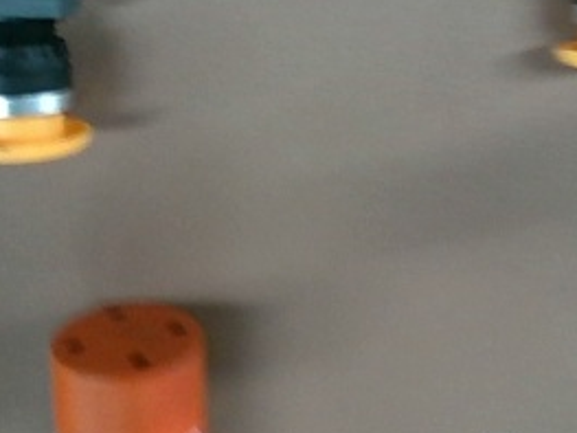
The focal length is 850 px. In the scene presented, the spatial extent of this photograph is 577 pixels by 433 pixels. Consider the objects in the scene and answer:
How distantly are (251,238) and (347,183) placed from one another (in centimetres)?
3.5

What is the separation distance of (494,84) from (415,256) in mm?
60

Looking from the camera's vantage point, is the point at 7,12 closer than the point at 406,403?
Yes

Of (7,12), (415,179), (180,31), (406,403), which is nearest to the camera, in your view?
(7,12)

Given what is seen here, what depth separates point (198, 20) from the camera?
9.61 inches

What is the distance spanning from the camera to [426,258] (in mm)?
276

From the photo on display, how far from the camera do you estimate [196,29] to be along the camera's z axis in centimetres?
24.5

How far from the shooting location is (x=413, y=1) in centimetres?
24.4

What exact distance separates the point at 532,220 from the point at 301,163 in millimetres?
77

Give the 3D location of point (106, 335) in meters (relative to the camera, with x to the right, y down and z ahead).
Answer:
(-0.055, 0.035, 0.262)

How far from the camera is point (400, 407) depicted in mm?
298

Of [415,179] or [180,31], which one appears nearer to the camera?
[180,31]

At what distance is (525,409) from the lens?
300 millimetres

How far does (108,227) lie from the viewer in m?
0.268

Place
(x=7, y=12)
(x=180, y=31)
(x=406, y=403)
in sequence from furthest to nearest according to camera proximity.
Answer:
1. (x=406, y=403)
2. (x=180, y=31)
3. (x=7, y=12)

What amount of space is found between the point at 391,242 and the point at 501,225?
1.39 inches

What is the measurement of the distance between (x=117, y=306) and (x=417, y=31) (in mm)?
128

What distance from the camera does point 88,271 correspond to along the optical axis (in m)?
0.274

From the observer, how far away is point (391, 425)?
300 millimetres

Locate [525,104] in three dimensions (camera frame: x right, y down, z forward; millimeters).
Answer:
(72, -34, 258)

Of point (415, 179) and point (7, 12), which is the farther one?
point (415, 179)

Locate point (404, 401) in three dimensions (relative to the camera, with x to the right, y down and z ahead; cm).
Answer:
(4.0, 6.2, 29.7)

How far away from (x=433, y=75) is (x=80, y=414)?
14.3 cm
